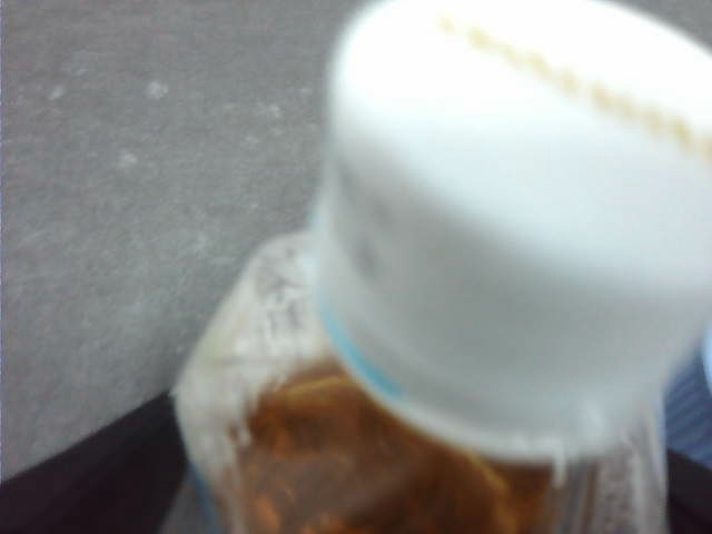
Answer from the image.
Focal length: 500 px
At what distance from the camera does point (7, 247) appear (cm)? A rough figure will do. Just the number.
27

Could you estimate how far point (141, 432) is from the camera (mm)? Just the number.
95

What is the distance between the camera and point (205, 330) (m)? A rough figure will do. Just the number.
0.26

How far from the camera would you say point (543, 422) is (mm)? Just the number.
104

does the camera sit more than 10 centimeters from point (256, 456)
Yes.

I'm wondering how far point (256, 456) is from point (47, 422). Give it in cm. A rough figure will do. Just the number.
13

